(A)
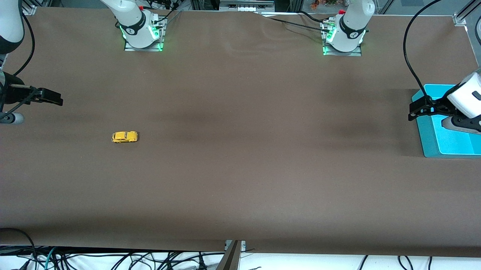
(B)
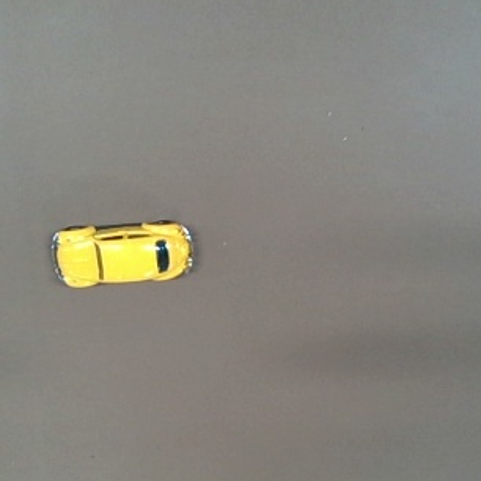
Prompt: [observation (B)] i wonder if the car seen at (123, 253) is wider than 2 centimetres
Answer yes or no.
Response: yes

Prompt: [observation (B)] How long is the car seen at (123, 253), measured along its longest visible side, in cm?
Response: 10.9

